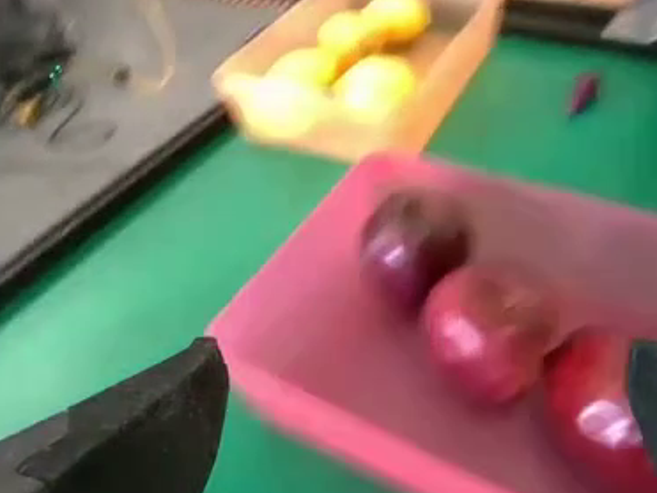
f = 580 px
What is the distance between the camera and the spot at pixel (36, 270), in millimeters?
465 mm
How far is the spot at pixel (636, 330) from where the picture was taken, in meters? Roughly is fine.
0.33 m
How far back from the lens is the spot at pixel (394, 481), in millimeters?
284 mm
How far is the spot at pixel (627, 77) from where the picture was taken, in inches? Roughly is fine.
21 in
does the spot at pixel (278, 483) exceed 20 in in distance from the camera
no
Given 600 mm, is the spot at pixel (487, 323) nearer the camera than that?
yes
